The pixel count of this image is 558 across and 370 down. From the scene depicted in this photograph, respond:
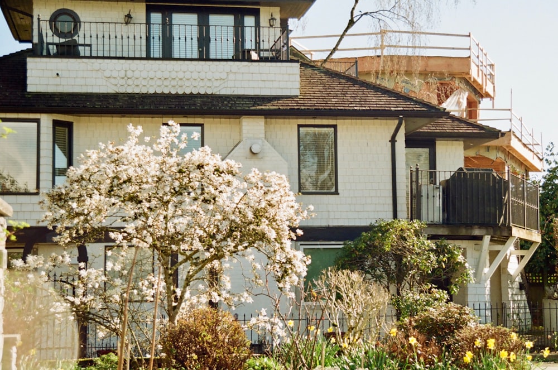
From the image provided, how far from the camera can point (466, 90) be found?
102 ft

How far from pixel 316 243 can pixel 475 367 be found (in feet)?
26.5

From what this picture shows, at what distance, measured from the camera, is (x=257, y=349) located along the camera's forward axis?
17.8 metres

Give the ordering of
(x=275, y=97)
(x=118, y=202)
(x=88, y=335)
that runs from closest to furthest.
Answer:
(x=118, y=202) → (x=88, y=335) → (x=275, y=97)

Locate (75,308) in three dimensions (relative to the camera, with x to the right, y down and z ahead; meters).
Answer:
(-3.12, 1.89, 13.46)

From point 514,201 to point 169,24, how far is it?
8.95m

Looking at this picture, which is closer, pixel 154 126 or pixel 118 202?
pixel 118 202

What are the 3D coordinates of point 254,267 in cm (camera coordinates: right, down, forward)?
(-40, 134, 1423)

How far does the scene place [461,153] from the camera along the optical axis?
22.4 m

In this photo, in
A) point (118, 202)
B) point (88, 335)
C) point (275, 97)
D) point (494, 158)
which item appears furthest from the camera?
point (494, 158)

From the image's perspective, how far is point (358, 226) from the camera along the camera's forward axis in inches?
782

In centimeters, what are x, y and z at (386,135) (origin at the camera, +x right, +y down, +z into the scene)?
(249, -114, 2034)

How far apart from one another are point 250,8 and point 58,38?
15.0 feet

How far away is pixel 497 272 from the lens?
2338cm

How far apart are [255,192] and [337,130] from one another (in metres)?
6.73

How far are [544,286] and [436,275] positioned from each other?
25.5 ft

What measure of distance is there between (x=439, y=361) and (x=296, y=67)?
31.7 ft

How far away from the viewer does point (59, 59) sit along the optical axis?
19.6 metres

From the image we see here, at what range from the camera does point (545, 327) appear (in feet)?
64.7

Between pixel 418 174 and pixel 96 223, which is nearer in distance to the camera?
pixel 96 223

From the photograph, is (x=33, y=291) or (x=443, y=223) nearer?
(x=33, y=291)

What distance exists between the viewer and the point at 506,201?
19469mm

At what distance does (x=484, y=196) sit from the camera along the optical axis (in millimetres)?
19469
